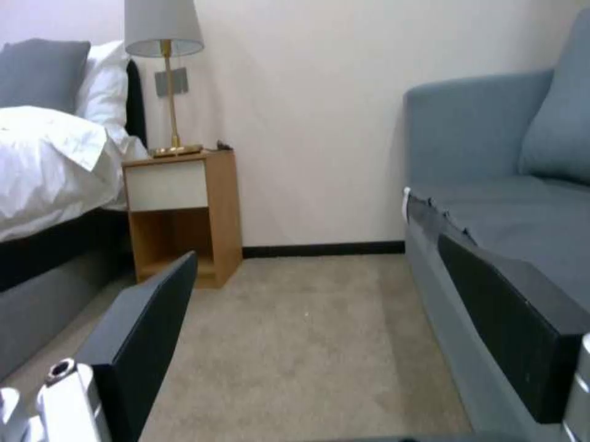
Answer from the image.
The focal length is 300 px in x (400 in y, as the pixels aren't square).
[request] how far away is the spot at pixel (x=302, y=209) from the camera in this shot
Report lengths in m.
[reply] 1.52 m
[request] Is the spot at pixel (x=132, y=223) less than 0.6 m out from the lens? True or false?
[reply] False
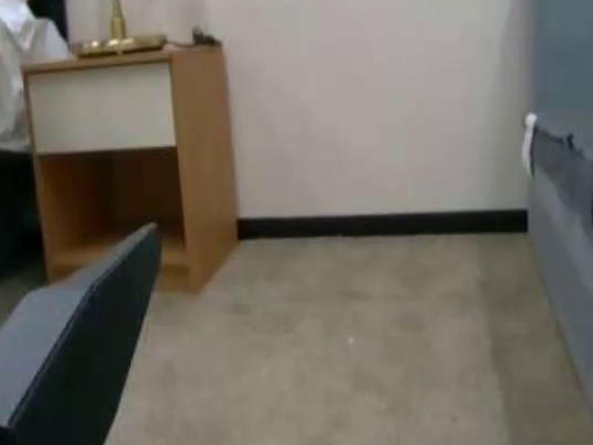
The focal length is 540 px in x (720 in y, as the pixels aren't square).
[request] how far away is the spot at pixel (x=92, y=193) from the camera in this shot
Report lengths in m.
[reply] 1.55 m
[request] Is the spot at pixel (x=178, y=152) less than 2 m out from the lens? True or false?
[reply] True
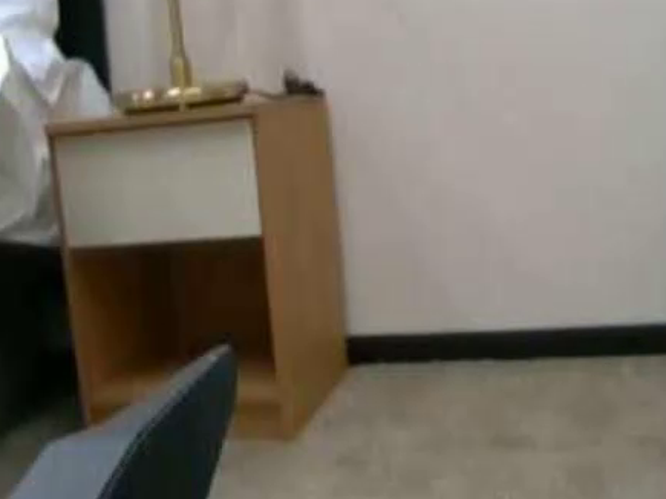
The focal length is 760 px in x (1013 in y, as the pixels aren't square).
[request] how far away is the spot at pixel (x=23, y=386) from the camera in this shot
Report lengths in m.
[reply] 1.64 m
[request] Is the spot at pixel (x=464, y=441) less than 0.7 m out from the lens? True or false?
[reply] False
